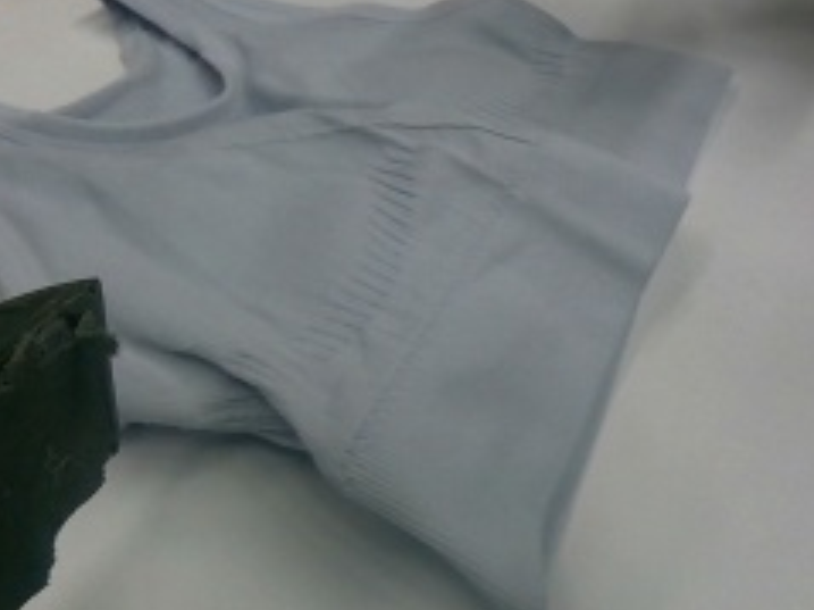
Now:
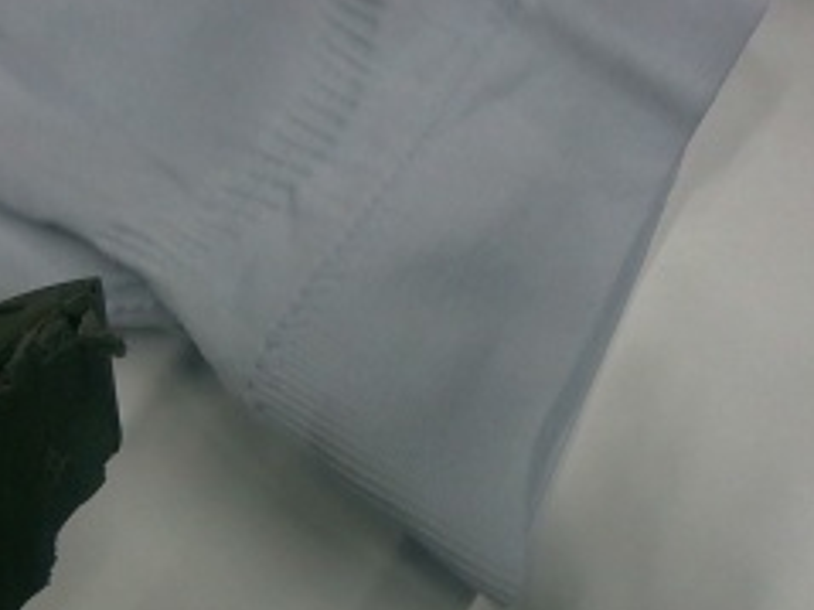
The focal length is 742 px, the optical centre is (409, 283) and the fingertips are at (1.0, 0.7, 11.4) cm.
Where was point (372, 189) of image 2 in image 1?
[417, 328]
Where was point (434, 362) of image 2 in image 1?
[471, 451]
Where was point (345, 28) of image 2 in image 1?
[386, 213]
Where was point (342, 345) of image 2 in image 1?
[407, 437]
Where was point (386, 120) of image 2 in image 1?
[422, 279]
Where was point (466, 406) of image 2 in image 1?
[495, 484]
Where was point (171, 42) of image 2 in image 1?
[256, 221]
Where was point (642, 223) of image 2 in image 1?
[611, 355]
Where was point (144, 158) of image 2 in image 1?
[247, 306]
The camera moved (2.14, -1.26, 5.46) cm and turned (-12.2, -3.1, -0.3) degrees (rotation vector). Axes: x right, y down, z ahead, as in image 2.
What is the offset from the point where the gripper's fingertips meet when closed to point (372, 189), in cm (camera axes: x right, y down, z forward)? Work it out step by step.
In image 1: (417, 328)
Lens distortion: small
Corrected for the turn = (417, 328) rotated by (12.2, 3.1, 0.3) degrees = (458, 169)
Disparity in x = 458 - 372 = 86 px
Pixels from centre = 458 - 409 = 49 px
Depth = (focal length * move right - pixels from centre * move ahead) / disparity = (742 * 2.14 - 49 * 5.46) / 86 = (1587.88 - 267.54) / 86 = 1320.34 / 86 = 15.4 cm
Right of the camera = (x - centre x) * depth / focal length = (372 - 409) * 15.4 / 742 = -0.8 cm
Down from the camera = (y - centre y) * depth / focal length = (189 - 283) * 15.4 / 742 = -2.0 cm
Offset = (right, down, depth) - fingertips = (-0.8, -2.0, 15.4) - (1.0, 0.7, 11.4) = (-1.8, -2.7, 4.0) cm
Between the fingers? no
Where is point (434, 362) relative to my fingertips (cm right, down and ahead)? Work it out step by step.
In image 1: (471, 451)
Lens distortion: small
Corrected for the turn = (471, 451) rotated by (12.2, 3.1, 0.3) degrees = (509, 291)
Disparity in x = 509 - 434 = 75 px
Pixels from centre = 509 - 409 = 100 px
Depth = (focal length * move right - pixels from centre * move ahead) / disparity = (742 * 2.14 - 100 * 5.46) / 75 = (1587.88 - 546) / 75 = 1041.88 / 75 = 13.9 cm
Right of the camera = (x - centre x) * depth / focal length = (434 - 409) * 13.9 / 742 = 0.5 cm
Down from the camera = (y - centre y) * depth / focal length = (362 - 283) * 13.9 / 742 = 1.5 cm
Offset = (right, down, depth) - fingertips = (0.5, 1.5, 13.9) - (1.0, 0.7, 11.4) = (-0.5, 0.8, 2.5) cm
Between the fingers? no
